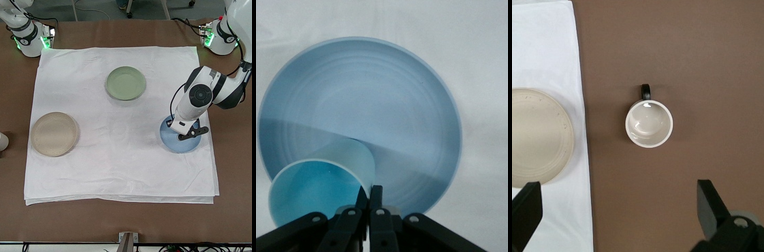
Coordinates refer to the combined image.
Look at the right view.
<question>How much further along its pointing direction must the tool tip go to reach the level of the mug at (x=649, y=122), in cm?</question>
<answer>43.5</answer>
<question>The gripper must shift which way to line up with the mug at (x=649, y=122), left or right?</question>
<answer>right</answer>
